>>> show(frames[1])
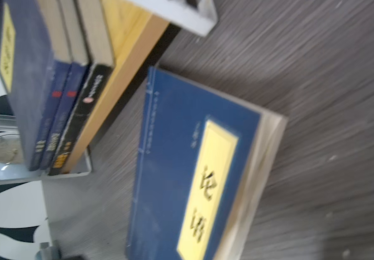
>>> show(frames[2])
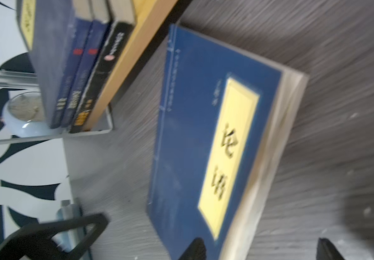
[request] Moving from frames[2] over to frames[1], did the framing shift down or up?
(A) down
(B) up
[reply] B
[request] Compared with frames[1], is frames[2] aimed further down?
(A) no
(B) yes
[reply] B
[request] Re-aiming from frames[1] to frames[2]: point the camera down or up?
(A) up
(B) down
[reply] B
